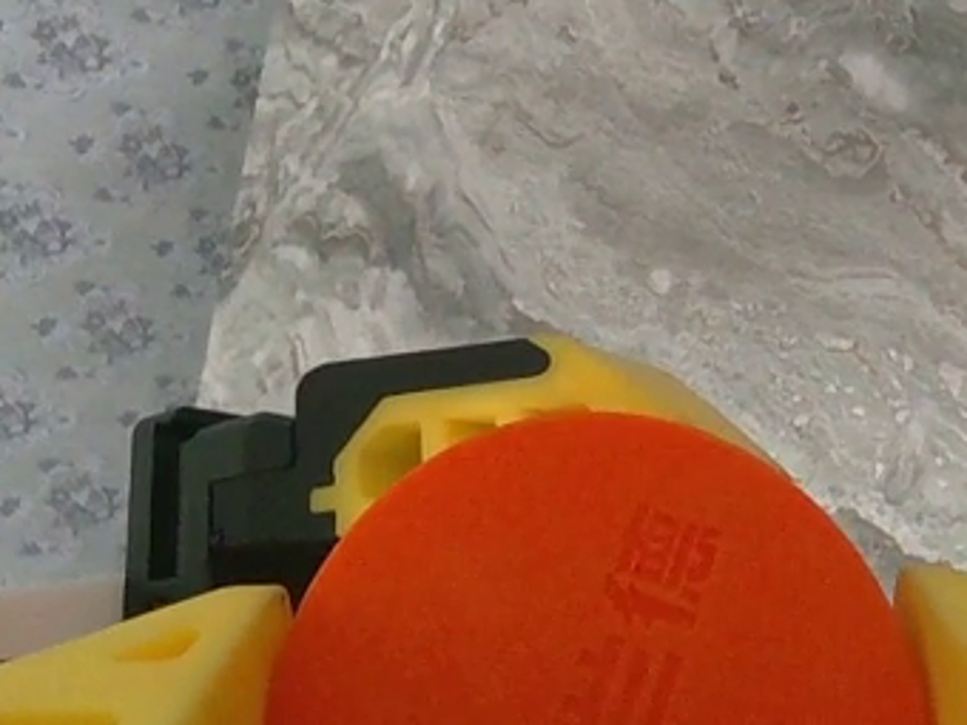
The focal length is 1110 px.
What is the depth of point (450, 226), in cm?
53.6
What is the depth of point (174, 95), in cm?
72.6
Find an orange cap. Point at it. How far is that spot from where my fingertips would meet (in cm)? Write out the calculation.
Where the fingertips would meet: pixel (591, 634), depth ≈ 9.3 cm
Orange cap: pixel (590, 666), depth ≈ 8.1 cm
Forward = object depth - fingertip depth = 8.1 - 9.3 = -1.2 cm
Right of the fingertips ≈ 0.0 cm
Down from the fingertips ≈ -0.2 cm
Distance = √(forward² + right² + down²) = √((-1.2)² + 0.0² + (-0.2)²) = 1.2 cm
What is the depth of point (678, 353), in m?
0.424
